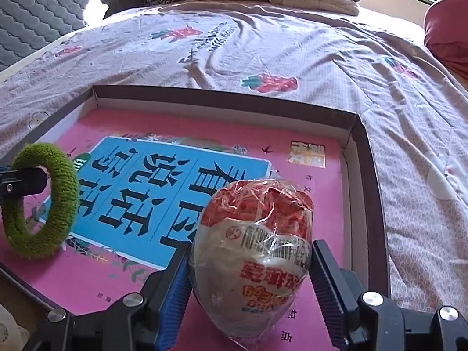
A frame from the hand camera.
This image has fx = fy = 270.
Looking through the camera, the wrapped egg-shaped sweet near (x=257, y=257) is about 9.2 cm away.
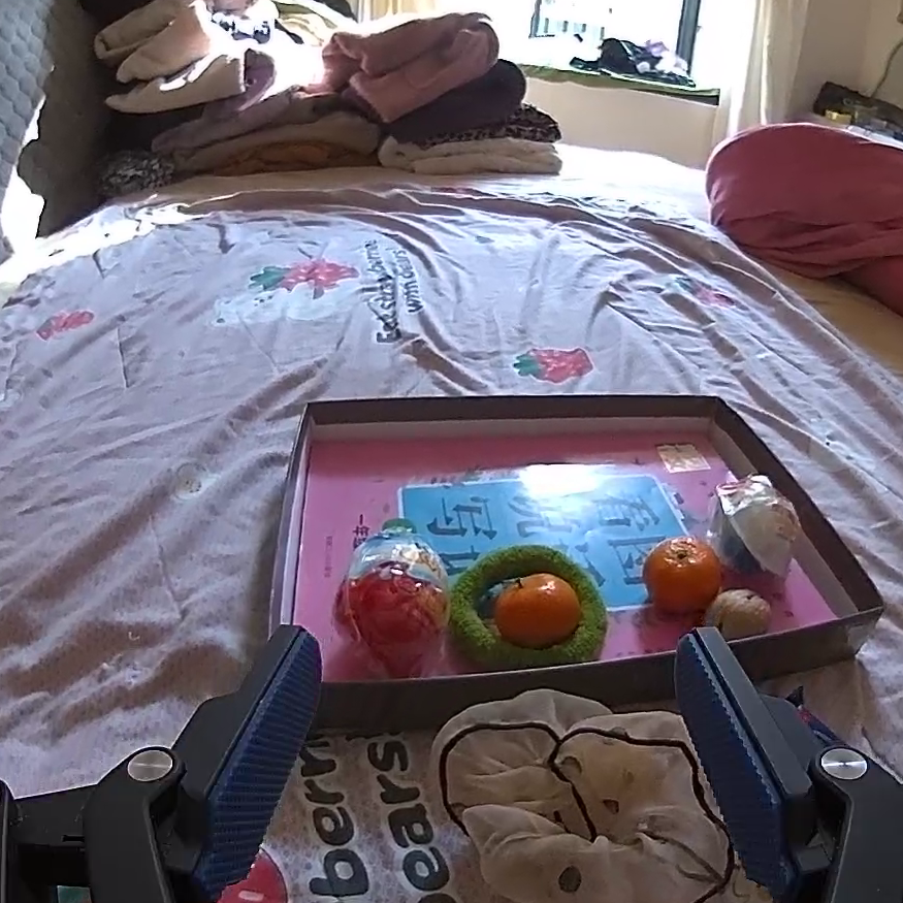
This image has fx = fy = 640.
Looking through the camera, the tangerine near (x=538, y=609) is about 27.8 cm away.
